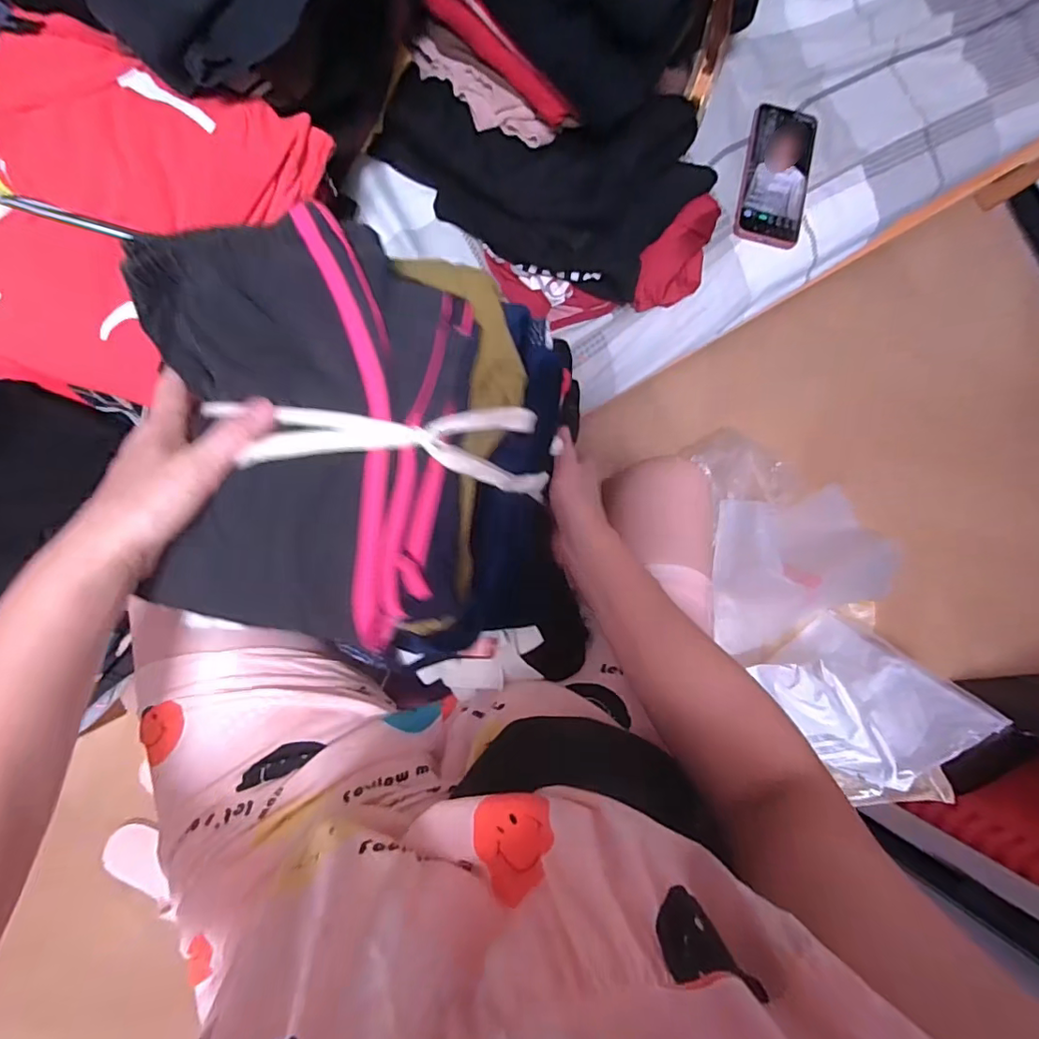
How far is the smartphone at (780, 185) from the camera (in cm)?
63.6
